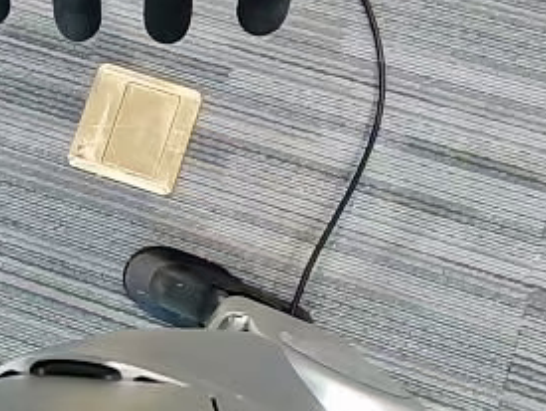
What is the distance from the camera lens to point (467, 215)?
66.0 centimetres

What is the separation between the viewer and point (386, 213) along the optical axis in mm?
647

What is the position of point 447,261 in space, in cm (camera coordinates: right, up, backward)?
(16.0, -5.1, -65.5)

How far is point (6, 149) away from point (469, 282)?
1.526ft

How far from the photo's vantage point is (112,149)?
23.98 inches

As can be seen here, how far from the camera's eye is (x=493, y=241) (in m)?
0.663

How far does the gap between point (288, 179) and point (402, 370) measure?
0.673 feet

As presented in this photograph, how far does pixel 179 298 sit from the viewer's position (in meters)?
0.566

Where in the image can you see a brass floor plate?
(136, 132)

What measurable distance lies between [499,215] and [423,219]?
7.1 cm

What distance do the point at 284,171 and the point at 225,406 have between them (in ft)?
1.642

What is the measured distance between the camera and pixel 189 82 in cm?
62.6

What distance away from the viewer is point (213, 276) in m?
0.583

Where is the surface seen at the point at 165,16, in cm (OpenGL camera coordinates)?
(-3.5, 6.2, -20.1)

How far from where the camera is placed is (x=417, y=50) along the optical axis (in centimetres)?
66.0
